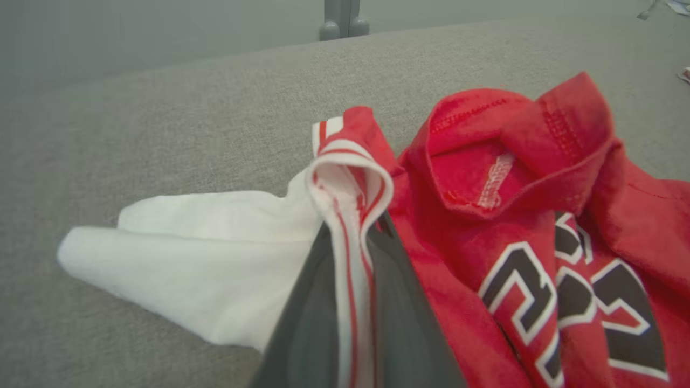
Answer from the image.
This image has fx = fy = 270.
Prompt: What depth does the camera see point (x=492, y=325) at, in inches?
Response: 3.8

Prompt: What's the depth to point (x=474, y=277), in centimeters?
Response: 10.4

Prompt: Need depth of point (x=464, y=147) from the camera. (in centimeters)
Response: 12.6

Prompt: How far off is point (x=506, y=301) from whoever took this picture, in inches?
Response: 3.8

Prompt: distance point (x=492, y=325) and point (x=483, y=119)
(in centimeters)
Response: 9.0

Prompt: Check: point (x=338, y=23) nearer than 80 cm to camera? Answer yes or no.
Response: Yes.

